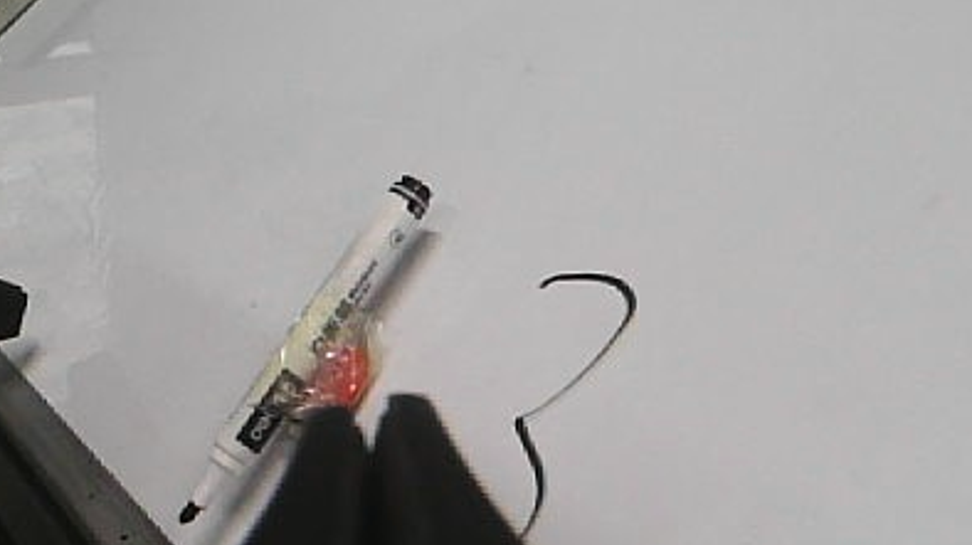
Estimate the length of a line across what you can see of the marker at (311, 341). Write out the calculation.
True size ≈ 13.6 cm
Opposite edges: (186, 522), (421, 184)
Size in pixels = √((421 - 186)² + (522 - 184)²) = 412 px
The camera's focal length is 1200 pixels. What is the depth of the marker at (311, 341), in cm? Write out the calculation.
Depth = focal length · true size / size in pixels = 1200 · 13.6 / 412 = 39.6 cm
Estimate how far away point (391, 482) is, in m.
0.094
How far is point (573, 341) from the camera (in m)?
0.362
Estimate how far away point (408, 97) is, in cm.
49.9
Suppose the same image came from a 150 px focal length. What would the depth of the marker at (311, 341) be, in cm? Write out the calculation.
Depth = focal length · true size / size in pixels = 150 · 13.6 / 412 = 5.0 cm
